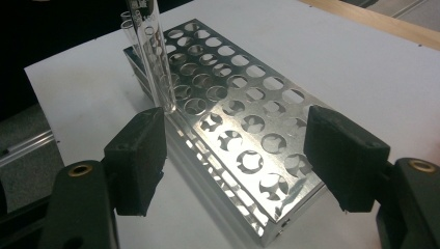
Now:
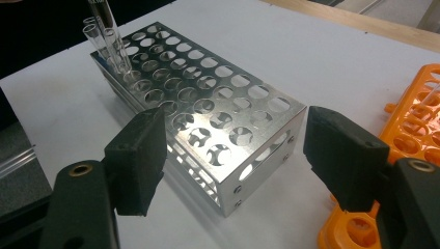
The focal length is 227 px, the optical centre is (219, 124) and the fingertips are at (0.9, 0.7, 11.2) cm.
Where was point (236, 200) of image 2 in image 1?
[277, 230]
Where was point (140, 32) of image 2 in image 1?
[177, 29]
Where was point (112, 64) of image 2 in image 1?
[146, 63]
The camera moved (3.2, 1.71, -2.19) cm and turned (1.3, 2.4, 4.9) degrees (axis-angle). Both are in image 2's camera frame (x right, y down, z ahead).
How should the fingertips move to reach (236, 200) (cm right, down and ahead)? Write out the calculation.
Match in image 1: (277, 230)
Lens distortion: small
Without the rotation = (277, 230) rotated by (-1.3, -2.4, -4.9) degrees = (277, 230)
Disparity in x = 277 - 236 = 41 px
Pixels from centre = 277 - 219 = 58 px
Depth = (focal length × move right - pixels from centre × move ahead) / disparity = (227 × 3.2 - 58 × (-2.19)) / 41 = (726.4 - (-127.02)) / 41 = 853.42 / 41 = 20.8 cm
Right of the camera = (x - centre x) × depth / focal length = (236 - 219) × 20.8 / 227 = 1.6 cm
Down from the camera = (y - centre y) × depth / focal length = (200 - 124) × 20.8 / 227 = 7.0 cm
From the fingertips = (right, down, depth) - fingertips = (1.6, 7.0, 20.8) - (0.9, 0.7, 11.2) = (0.7, 6.3, 9.6) cm
If I closed now, would that point be between the fingertips? no
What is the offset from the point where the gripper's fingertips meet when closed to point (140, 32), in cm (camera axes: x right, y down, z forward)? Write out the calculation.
Match in image 1: (177, 29)
Lens distortion: small
Without the rotation = (177, 29) rotated by (-1.3, -2.4, -4.9) degrees = (160, 38)
Disparity in x = 160 - 140 = 20 px
Pixels from centre = 160 - 219 = -59 px
Depth = (focal length × move right - pixels from centre × move ahead) / disparity = (227 × 3.2 - (-59) × (-2.19)) / 20 = (726.4 - 129.21) / 20 = 597.19 / 20 = 29.9 cm
Right of the camera = (x - centre x) × depth / focal length = (140 - 219) × 29.9 / 227 = -10.4 cm
Down from the camera = (y - centre y) × depth / focal length = (32 - 124) × 29.9 / 227 = -12.1 cm
From the fingertips = (right, down, depth) - fingertips = (-10.4, -12.1, 29.9) - (0.9, 0.7, 11.2) = (-11.3, -12.8, 18.7) cm
If I closed now, would that point be between the fingertips? no
